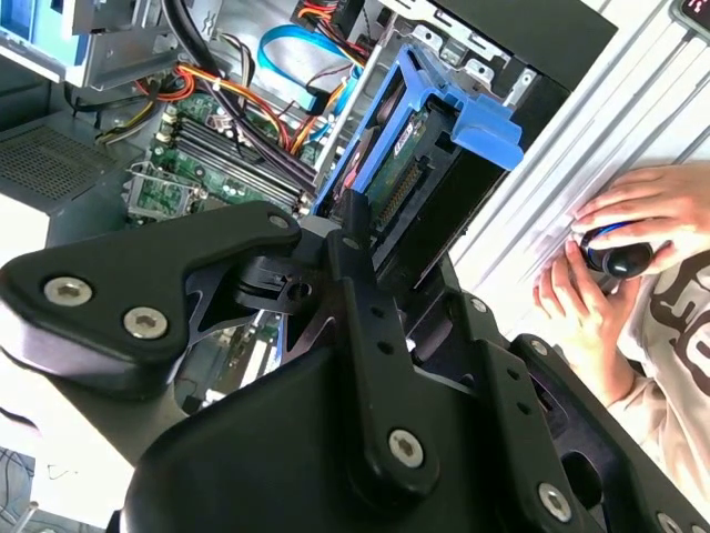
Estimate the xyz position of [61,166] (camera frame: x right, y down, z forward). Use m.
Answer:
(-0.245, -0.082, 0.365)

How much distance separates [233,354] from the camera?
0.497 metres

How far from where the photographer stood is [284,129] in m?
0.352

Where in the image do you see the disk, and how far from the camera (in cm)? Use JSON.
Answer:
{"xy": [412, 143], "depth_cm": 13.1}

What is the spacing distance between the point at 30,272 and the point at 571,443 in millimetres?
112

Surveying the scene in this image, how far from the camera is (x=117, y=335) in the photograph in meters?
0.064

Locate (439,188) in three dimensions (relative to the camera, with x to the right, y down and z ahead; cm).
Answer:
(2.4, -2.1, 12.4)

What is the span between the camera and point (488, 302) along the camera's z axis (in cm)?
52.6

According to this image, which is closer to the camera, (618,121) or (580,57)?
(580,57)

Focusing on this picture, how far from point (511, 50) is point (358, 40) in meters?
0.161

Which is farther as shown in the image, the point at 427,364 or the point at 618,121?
the point at 618,121

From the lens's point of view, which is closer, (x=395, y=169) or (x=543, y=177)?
(x=395, y=169)

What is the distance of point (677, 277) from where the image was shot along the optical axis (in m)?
0.632

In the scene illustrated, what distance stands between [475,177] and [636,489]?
0.079m

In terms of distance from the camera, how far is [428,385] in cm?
8.8

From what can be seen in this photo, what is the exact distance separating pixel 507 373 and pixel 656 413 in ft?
2.184

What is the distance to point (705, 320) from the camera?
0.574 metres

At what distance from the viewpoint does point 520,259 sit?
493mm
